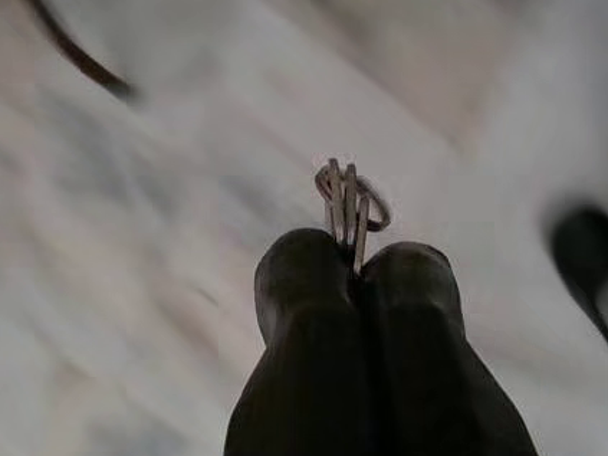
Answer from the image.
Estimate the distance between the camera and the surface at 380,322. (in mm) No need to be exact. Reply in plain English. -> Close to 73mm.
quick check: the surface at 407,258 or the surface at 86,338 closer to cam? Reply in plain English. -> The surface at 407,258 is closest.
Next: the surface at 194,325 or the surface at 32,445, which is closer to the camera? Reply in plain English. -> The surface at 194,325 is nearer.
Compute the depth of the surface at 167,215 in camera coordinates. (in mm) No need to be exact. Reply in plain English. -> The surface at 167,215 sits about 804mm away.
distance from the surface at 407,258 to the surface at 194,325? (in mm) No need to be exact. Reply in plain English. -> Roughly 745mm.
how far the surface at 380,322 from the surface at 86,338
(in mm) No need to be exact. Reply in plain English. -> The distance is about 888mm.
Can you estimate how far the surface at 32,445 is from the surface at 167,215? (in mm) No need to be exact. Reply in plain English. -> It comes to 477mm.
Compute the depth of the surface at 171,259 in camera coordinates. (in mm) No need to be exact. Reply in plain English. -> I'd say 807mm.
